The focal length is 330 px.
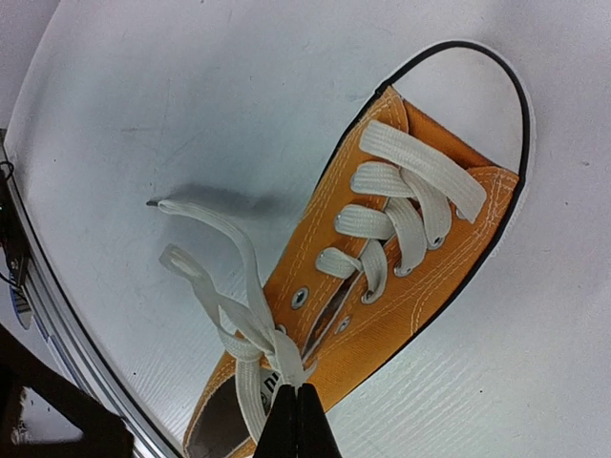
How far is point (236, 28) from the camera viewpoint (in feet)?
0.649

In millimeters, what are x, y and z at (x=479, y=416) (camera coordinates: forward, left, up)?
(148, -104, -107)

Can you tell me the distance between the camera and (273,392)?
0.123 m

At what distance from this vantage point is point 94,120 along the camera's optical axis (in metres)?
0.266

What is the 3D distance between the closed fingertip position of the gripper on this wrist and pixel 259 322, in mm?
38

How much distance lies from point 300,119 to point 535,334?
0.582 feet

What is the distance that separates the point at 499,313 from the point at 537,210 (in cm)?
5.6

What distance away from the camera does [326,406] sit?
0.475 feet

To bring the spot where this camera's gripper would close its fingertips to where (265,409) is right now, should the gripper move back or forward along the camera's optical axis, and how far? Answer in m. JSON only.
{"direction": "forward", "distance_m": 0.031}

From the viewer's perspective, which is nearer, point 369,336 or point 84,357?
point 369,336

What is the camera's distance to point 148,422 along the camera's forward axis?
0.847 feet

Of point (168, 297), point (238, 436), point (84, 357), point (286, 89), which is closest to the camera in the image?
point (238, 436)

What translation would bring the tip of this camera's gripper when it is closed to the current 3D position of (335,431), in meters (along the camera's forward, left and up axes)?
(0.090, -0.021, -0.079)

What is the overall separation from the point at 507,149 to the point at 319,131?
102 millimetres

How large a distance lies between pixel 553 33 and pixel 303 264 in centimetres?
18.5

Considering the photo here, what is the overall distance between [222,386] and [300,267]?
68mm

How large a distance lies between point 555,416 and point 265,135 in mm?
245

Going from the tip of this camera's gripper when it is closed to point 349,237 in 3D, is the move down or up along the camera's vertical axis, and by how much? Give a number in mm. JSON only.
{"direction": "up", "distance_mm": 48}

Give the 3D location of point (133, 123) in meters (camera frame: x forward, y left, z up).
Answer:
(0.241, 0.138, 0.088)

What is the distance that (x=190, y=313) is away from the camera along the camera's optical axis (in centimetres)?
22.4

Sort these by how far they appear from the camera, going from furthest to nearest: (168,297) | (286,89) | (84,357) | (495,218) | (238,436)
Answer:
(84,357) > (168,297) > (286,89) > (238,436) > (495,218)

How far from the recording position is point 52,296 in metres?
0.303

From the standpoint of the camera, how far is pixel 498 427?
143 millimetres

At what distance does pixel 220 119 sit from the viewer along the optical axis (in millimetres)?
205

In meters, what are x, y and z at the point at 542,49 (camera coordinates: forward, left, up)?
(0.125, -0.132, 0.098)

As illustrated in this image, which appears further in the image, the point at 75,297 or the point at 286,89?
the point at 75,297

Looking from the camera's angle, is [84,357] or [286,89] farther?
[84,357]
